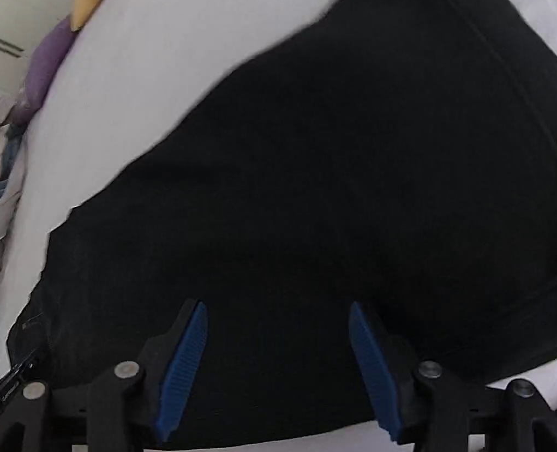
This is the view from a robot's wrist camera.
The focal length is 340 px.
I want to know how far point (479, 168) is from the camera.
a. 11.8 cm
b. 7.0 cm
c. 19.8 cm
a. 11.8 cm
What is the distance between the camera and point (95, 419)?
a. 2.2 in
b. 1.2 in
a. 2.2 in
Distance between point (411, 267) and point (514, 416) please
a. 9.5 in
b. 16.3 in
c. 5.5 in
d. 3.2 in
d. 3.2 in
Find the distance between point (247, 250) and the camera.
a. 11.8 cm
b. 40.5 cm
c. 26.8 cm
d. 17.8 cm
d. 17.8 cm
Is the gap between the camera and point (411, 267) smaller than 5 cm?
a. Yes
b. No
b. No
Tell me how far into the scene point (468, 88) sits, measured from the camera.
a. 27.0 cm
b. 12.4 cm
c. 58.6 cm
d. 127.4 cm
b. 12.4 cm
